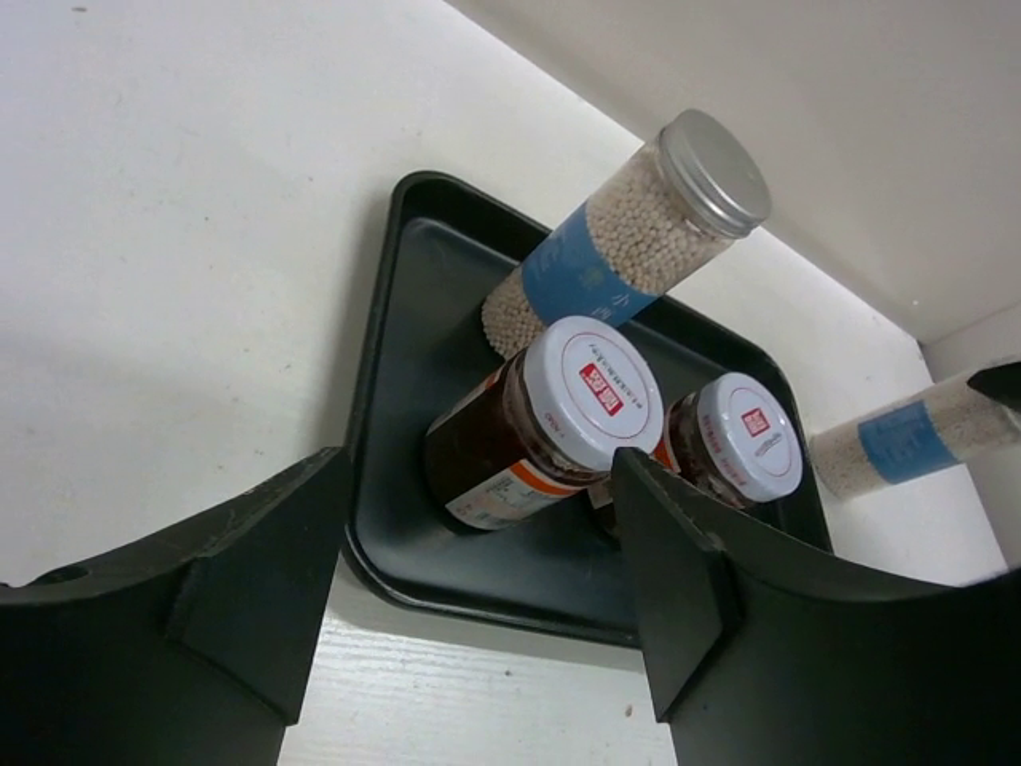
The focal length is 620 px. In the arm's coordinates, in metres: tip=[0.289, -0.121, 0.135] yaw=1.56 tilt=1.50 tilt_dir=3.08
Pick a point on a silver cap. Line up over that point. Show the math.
Silver cap: at (704, 160)
Going straight down, the gripper lands at: (297, 586)
Offset right in the image ≈ 0.081 m
Offset up in the image ≈ 0.144 m
Image right, in the arm's axes = (cos(yaw), sin(yaw)) = (cos(1.56), sin(1.56)) = (0.011, 1.000)
Image up, in the arm's axes = (-sin(yaw), cos(yaw)) = (-1.000, 0.011)
Move = offset right * image right + offset up * image up = 0.081 * (0.011, 1.000) + 0.144 * (-1.000, 0.011) = (-0.143, 0.083) m
New position = tip + move = (0.289, -0.121) + (-0.143, 0.083) = (0.146, -0.038) m
Length of the move = sqrt((-0.143)^2 + 0.083^2) = 0.165 m
Lined up already (within 0.02 m)? 0.165 >= 0.02, so no
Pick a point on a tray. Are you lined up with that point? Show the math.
Tray: at (547, 575)
Going straight down, the gripper lands at: (297, 586)
Offset right in the image ≈ 0.118 m
Offset up in the image ≈ 0.025 m
Image right, in the arm's axes = (cos(yaw), sin(yaw)) = (cos(1.56), sin(1.56)) = (0.011, 1.000)
Image up, in the arm's axes = (-sin(yaw), cos(yaw)) = (-1.000, 0.011)
Move = offset right * image right + offset up * image up = 0.118 * (0.011, 1.000) + 0.025 * (-1.000, 0.011) = (-0.024, 0.118) m
New position = tip + move = (0.289, -0.121) + (-0.024, 0.118) = (0.265, -0.003) m
Length of the move = sqrt((-0.024)^2 + 0.118^2) = 0.120 m
Lined up (within 0.02 m)? 0.120 >= 0.02, so no
